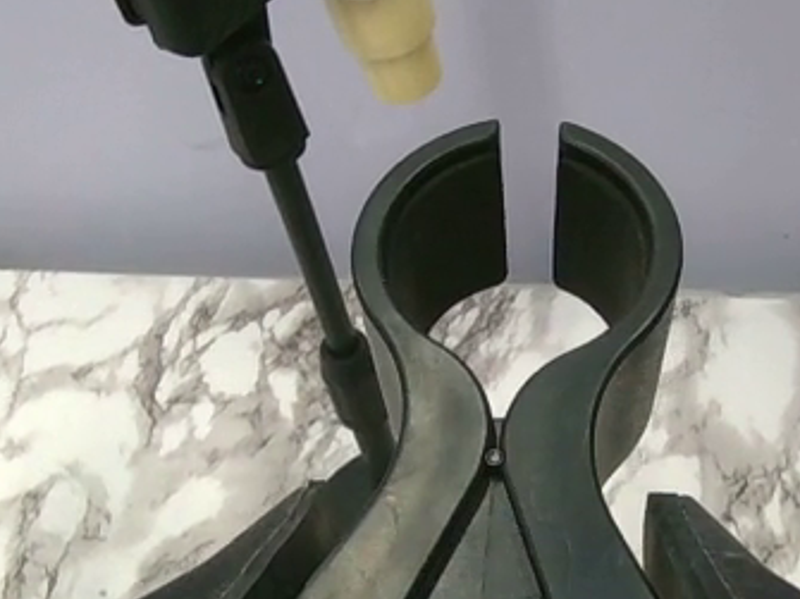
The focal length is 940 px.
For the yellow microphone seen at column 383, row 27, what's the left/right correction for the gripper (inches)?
It comes to 1.6 inches left.
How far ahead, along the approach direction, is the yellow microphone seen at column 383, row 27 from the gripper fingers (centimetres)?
Around 18.4 centimetres to go.
